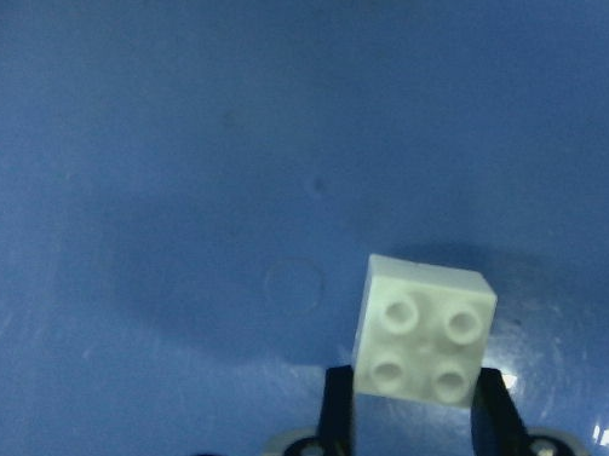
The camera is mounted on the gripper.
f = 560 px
- Could a parallel gripper set to 0.54 inches close around the block near (426,315)?
[1] No
[2] Yes
- [1] No
- depth of the block near (426,315)
[1] 8 inches
[2] 18 inches
[3] 6 inches
[4] 12 inches
- [3] 6 inches
